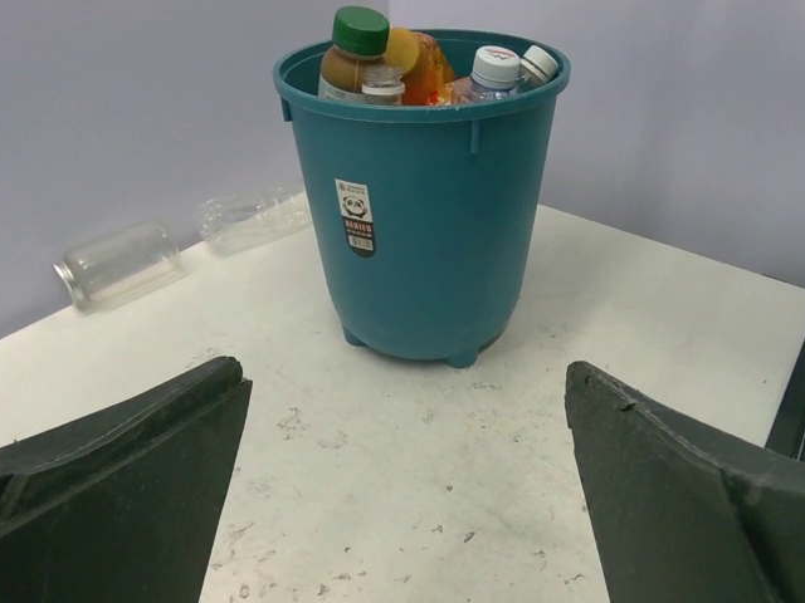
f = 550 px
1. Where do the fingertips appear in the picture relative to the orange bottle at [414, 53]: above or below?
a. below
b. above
a
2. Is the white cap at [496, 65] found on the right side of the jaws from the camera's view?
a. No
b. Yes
b
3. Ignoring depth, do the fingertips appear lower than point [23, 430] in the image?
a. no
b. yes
a
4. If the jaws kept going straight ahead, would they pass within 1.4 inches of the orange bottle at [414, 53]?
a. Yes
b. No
b
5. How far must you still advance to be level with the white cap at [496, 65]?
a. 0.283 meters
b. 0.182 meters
a
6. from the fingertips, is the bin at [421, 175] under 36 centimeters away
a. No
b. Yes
b
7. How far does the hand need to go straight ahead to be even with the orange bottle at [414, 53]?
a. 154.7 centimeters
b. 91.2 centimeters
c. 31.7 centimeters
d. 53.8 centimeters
c
